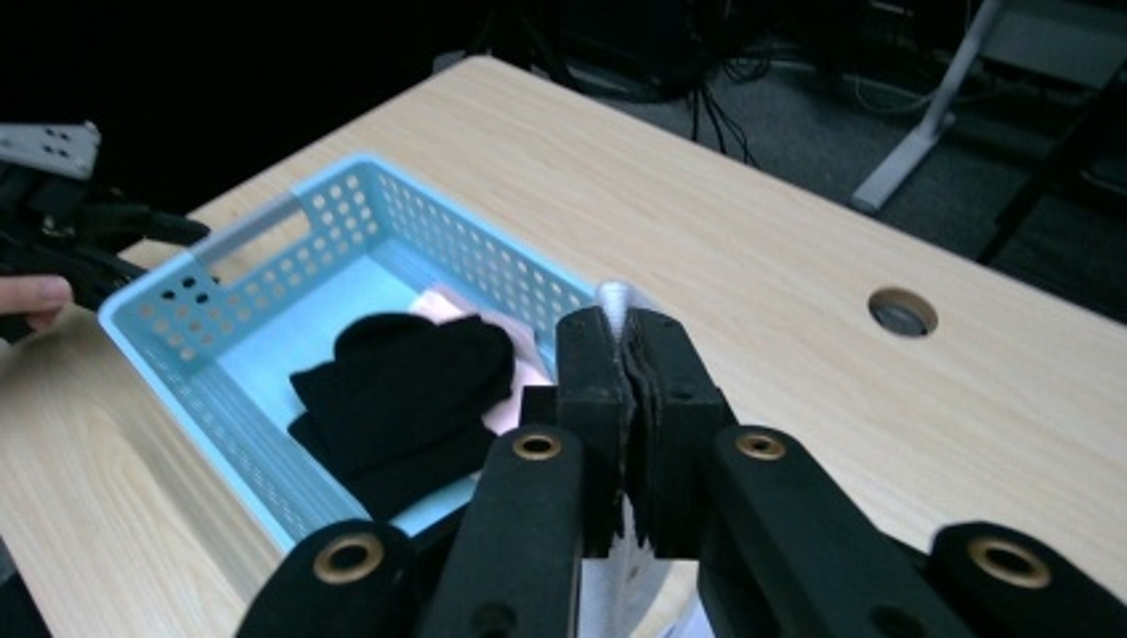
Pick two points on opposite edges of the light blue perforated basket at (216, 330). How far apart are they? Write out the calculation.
Physical span ≈ 21.0 cm
Opposite edges: (194, 440), (479, 218)
Span in the image = √((479 − 194)² + (440 − 218)²) = 361 px
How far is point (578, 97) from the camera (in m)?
0.634
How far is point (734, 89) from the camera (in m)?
1.763
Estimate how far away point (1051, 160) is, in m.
0.961
